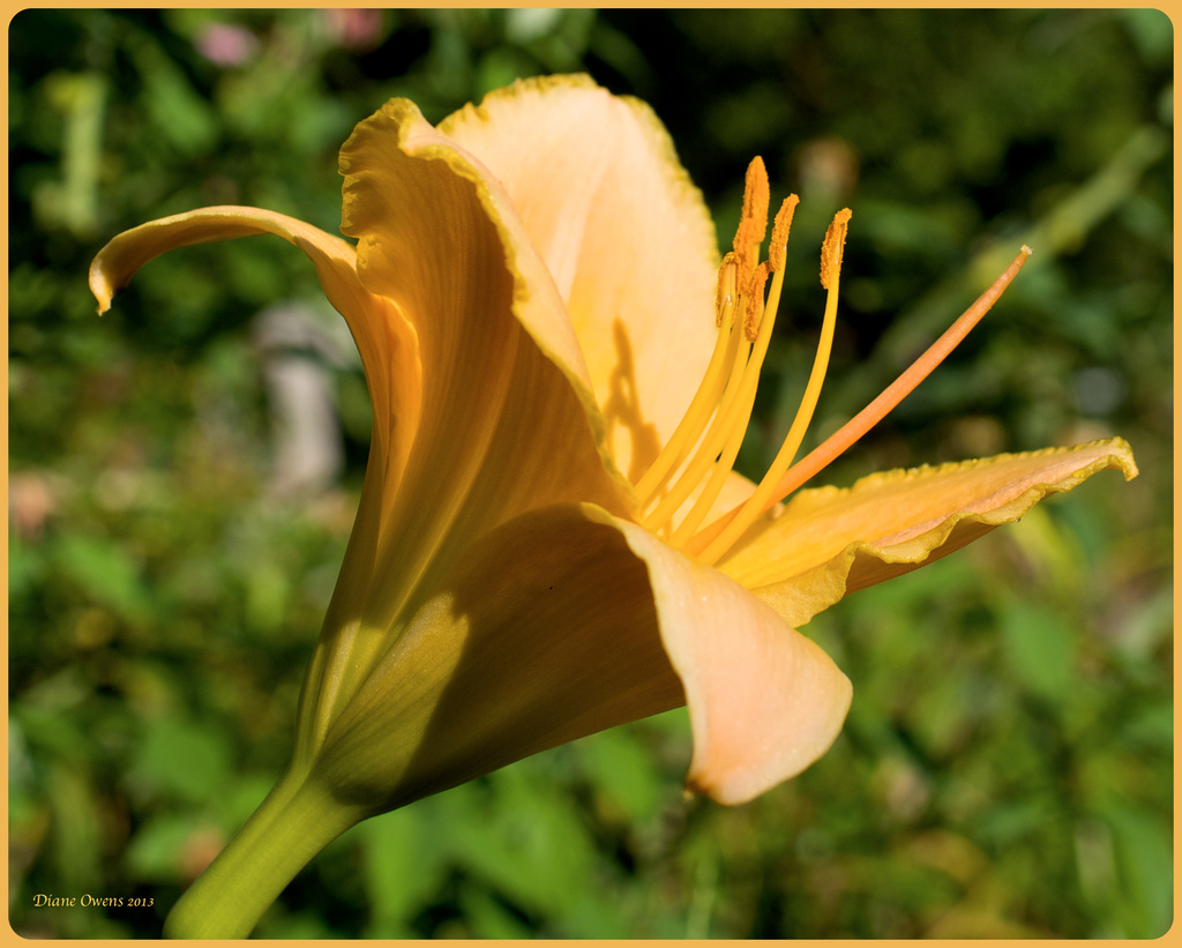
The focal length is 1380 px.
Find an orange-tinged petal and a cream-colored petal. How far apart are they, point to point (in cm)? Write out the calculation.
Orange-tinged petal: pixel (469, 351), depth ≈ 14.6 cm
Cream-colored petal: pixel (899, 524), depth ≈ 16.1 cm
Offset across the image ≈ 5.2 cm
Depth offset = 16.1 - 14.6 = 1.5 cm
Total distance = sqrt(offset across the image^2 + depth offset^2) = sqrt(5.2^2 + 1.5^2) = 5.4 cm
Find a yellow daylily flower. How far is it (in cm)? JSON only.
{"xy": [574, 475], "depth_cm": 14.1}
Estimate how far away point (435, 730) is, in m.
0.140
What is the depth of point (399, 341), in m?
0.153
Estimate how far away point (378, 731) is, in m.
0.140
